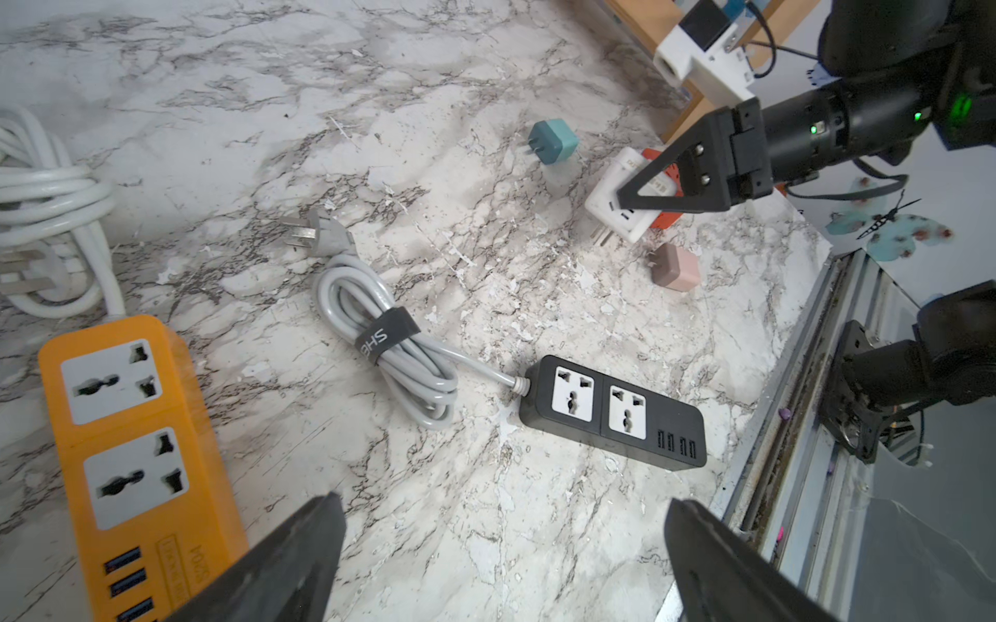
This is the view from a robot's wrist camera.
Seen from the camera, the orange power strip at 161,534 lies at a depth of 16.7 cm.
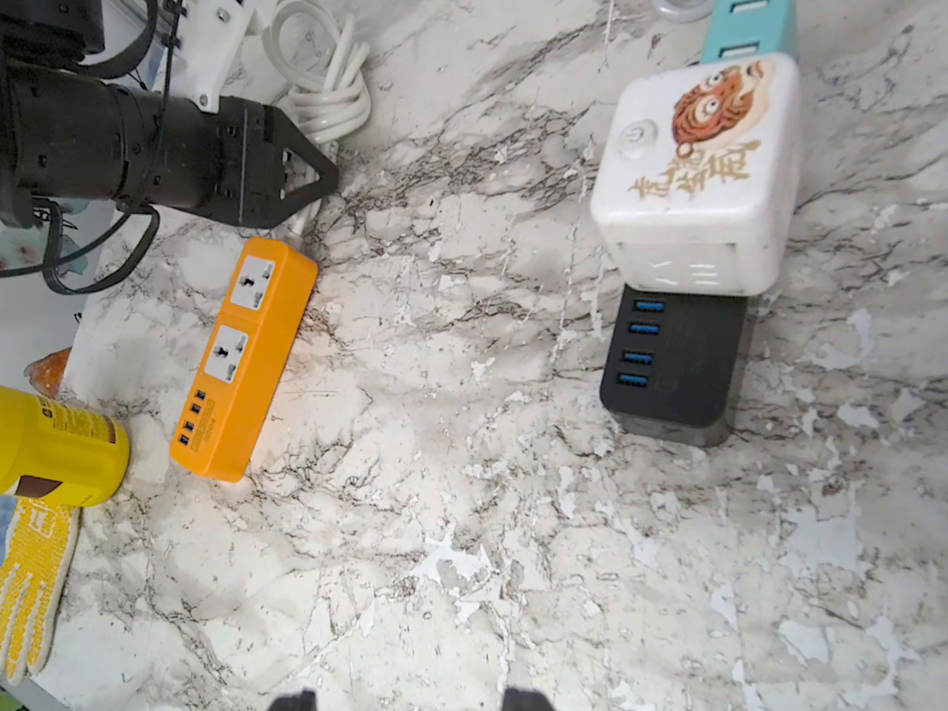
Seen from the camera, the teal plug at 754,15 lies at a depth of 20.7 cm.
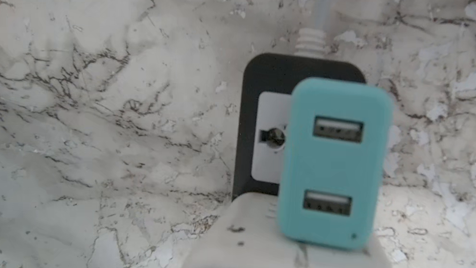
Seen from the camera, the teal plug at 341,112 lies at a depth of 7.8 cm.
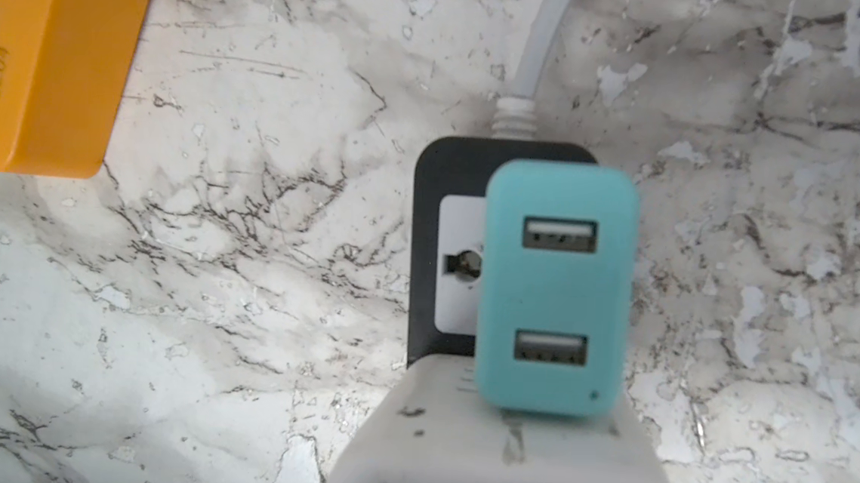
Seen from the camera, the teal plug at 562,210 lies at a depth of 8.3 cm.
